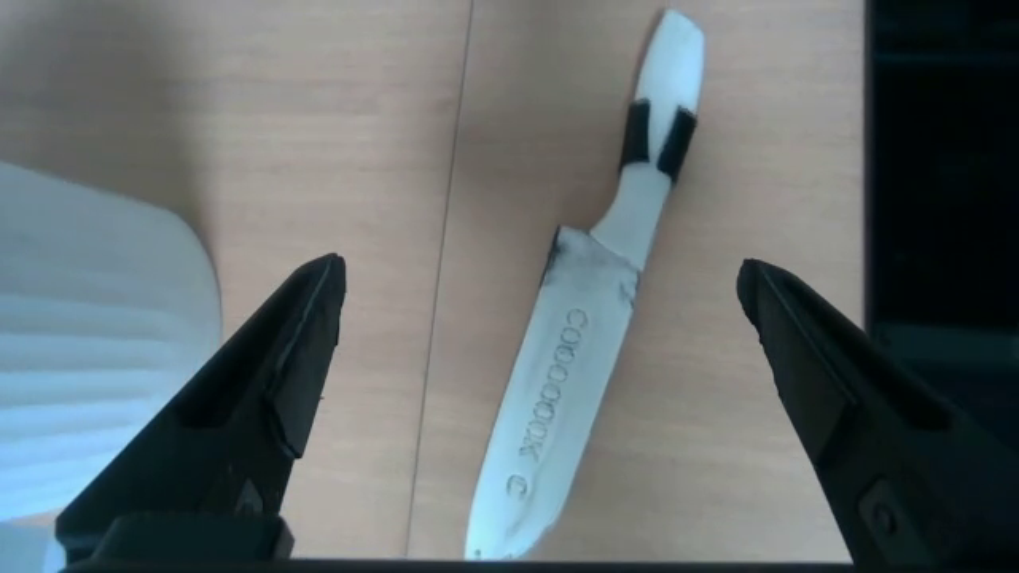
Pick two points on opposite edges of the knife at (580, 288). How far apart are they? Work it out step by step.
Physical size ≈ 4.1 cm
Edges: (544, 276), (633, 305)
Size in pixels = sqrt((633 - 544)^2 + (305 - 276)^2) = 94 px
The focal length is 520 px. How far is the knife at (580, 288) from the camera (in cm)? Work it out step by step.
Depth = focal length * physical size / size in pixels = 520 * 4.1 / 94 = 22.7 cm
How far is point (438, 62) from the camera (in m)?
0.268
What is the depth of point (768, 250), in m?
0.217
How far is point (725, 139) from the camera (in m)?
0.229
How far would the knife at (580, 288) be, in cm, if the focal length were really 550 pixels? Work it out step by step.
Depth = focal length * physical size / size in pixels = 550 * 4.1 / 94 = 24.0 cm
